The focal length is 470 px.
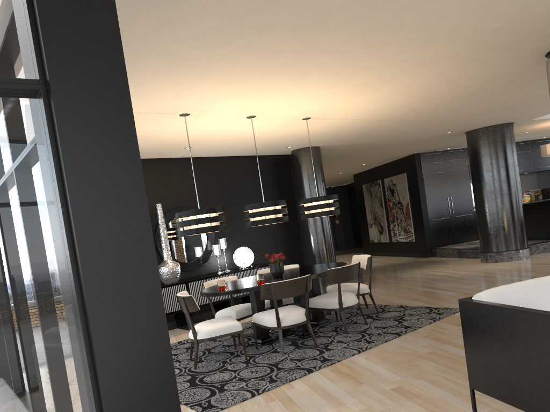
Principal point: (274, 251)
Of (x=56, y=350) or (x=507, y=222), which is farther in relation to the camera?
(x=507, y=222)

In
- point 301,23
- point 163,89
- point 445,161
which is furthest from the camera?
point 445,161

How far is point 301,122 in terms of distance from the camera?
6.50 meters

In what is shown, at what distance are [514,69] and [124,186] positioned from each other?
511 cm

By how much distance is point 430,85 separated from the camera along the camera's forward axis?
5.50 metres

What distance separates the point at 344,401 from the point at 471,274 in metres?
5.90

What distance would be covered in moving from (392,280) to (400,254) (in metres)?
4.65

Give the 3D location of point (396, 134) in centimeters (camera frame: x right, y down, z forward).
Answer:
(223, -216, 872)

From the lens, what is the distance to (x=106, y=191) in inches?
73.2

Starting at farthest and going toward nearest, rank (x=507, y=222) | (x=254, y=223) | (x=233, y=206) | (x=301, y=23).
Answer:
(x=507, y=222)
(x=233, y=206)
(x=254, y=223)
(x=301, y=23)

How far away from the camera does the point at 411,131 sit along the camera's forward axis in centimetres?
861

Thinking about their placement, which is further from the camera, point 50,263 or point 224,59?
point 224,59

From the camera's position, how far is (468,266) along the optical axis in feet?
31.7

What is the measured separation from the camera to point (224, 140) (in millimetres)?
6962

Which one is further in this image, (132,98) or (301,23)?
(132,98)

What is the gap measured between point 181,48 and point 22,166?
198 centimetres

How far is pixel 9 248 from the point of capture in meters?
1.76

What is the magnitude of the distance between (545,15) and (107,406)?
4279 millimetres

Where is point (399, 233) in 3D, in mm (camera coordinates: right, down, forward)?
(3557, -522, 13507)

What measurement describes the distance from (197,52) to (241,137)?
3354mm

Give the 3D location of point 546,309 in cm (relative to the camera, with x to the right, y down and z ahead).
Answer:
(166, 35, 290)

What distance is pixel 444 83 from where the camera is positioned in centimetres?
554

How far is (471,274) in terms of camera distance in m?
8.63
